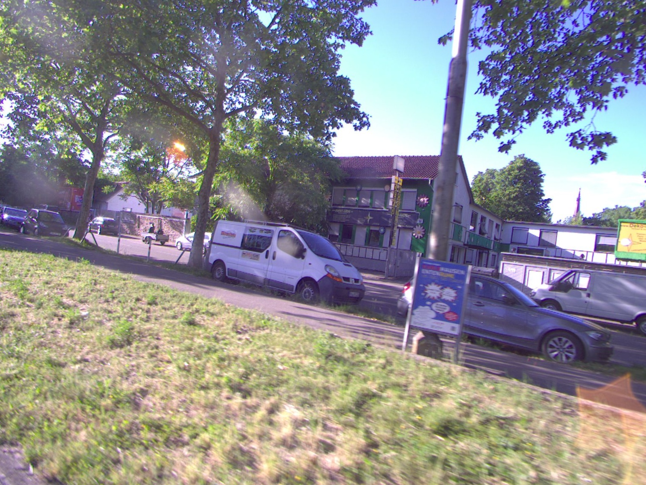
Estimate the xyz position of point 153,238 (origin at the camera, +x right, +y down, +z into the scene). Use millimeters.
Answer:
(-13540, -281, 32186)

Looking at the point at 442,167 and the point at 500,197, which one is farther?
the point at 500,197

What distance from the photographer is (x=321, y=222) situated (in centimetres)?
3112

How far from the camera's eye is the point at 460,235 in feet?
111

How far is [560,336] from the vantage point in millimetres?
6953

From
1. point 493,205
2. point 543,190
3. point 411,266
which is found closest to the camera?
point 411,266

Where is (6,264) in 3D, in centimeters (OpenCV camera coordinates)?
(-709, 48, 909)

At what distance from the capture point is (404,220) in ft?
95.3

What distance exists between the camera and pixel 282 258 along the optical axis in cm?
1073

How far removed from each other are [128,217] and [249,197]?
21355mm

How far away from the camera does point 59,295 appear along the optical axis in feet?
21.9

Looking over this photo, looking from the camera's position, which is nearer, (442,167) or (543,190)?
(442,167)

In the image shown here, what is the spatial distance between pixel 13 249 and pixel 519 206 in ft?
198

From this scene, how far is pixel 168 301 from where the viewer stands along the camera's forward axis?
673 centimetres

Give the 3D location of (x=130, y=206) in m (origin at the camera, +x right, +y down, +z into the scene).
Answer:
(-23.97, -4.26, 50.30)

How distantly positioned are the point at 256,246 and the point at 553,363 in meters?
9.68

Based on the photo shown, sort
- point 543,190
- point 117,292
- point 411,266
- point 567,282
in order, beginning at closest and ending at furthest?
point 117,292
point 567,282
point 411,266
point 543,190

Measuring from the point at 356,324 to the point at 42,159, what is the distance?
175 feet

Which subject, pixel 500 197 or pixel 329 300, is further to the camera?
pixel 500 197

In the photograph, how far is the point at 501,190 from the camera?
60844 mm

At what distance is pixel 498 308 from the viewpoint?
763 centimetres

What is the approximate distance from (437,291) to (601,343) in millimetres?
3948

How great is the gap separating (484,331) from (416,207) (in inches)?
851
